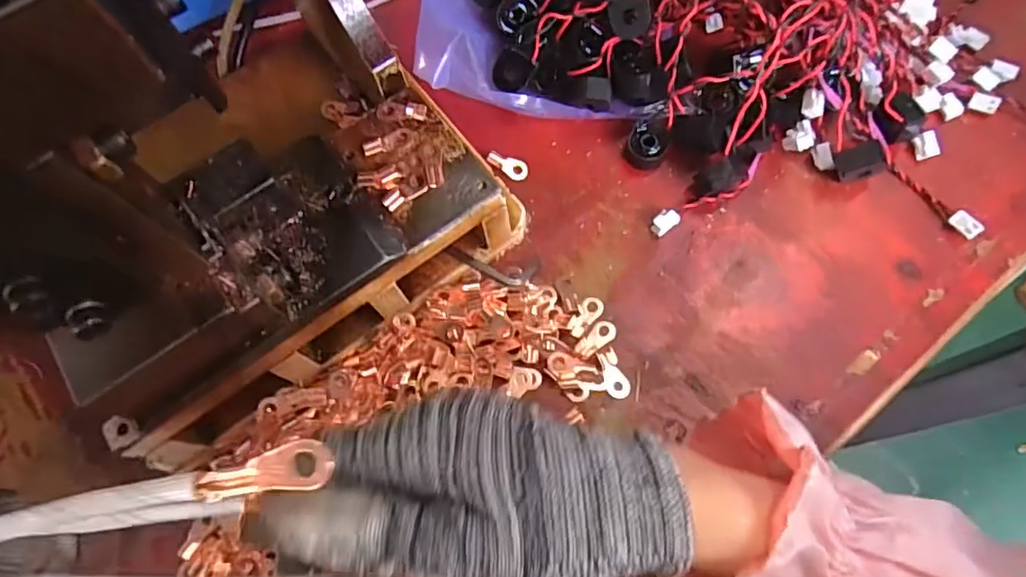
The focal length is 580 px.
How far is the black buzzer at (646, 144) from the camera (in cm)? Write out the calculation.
Endpoints: (646, 119), (646, 170)
Actual size ~ 3.0 cm
Apparent size = 170 - 119 = 51 px
Distance = focal length * actual size / apparent size = 580 * 3.0 / 51 = 34.1 cm
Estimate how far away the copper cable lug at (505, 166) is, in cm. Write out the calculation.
Endpoints: (486, 157), (528, 174)
Actual size ~ 2.8 cm
Apparent size = sqrt((528 - 486)**2 + (174 - 157)**2) = 45 px
Distance = focal length * actual size / apparent size = 580 * 2.8 / 45 = 36.1 cm
